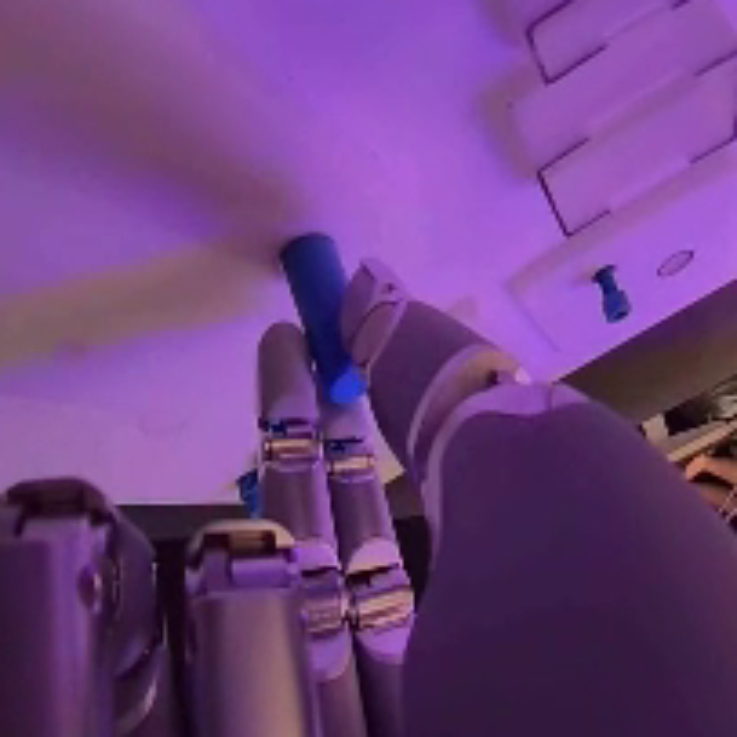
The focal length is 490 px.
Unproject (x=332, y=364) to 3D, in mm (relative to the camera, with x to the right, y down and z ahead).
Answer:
(-10, -1, 136)

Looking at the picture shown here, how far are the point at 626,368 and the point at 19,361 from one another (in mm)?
426

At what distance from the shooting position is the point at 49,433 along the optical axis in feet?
0.621

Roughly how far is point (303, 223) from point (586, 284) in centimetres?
14.7

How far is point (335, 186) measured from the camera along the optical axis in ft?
0.475

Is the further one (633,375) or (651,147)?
(633,375)

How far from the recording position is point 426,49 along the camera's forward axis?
116 millimetres

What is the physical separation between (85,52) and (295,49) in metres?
0.045

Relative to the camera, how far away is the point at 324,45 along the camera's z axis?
0.355 ft

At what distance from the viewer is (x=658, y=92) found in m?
0.116

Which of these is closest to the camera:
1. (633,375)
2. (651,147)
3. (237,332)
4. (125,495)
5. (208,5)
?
(208,5)

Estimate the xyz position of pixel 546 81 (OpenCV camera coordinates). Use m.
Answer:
(0.043, -0.061, 0.115)

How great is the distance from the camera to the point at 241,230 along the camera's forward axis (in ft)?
0.481

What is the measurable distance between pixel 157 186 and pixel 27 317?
0.058 m

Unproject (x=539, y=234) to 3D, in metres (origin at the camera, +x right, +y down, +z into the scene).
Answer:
(0.068, -0.046, 0.191)

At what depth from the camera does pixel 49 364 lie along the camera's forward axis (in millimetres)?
158

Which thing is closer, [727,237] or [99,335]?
[99,335]

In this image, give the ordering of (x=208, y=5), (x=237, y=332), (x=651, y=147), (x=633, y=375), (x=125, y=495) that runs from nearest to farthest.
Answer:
(x=208, y=5), (x=651, y=147), (x=237, y=332), (x=125, y=495), (x=633, y=375)

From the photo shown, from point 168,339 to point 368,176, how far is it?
86 millimetres

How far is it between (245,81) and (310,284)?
0.050 metres

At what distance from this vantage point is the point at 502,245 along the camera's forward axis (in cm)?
19.0

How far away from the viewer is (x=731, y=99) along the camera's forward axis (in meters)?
0.116

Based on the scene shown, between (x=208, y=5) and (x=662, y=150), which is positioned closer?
(x=208, y=5)
